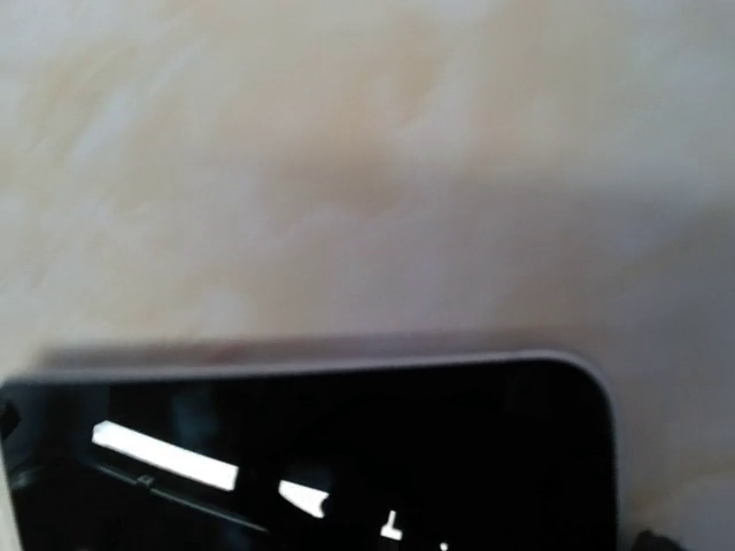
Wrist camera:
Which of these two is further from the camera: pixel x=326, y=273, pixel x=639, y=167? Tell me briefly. Between pixel x=326, y=273 and pixel x=639, y=167, the one lying at greater depth is pixel x=326, y=273.
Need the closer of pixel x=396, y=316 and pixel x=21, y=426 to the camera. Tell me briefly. Of pixel x=21, y=426 and pixel x=396, y=316, the one nearer the lens is pixel x=396, y=316.
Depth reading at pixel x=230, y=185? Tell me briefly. Looking through the camera, pixel x=230, y=185 is about 5 inches away.
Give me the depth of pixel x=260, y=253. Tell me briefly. Seen from the camera, pixel x=260, y=253 lies at a depth of 5 inches.
